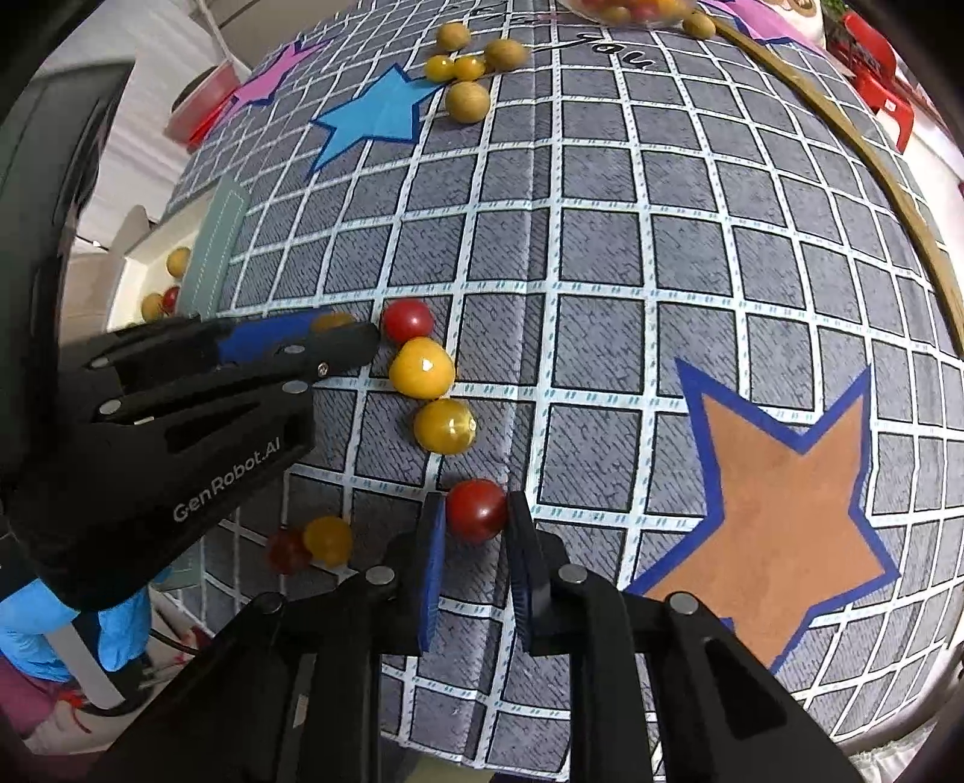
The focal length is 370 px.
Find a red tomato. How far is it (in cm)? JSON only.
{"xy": [475, 509], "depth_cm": 10.8}
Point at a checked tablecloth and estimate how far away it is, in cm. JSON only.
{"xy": [602, 253], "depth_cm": 13.5}
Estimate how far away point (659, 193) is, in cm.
13.0
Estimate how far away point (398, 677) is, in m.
0.13
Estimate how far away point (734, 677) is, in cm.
4.2
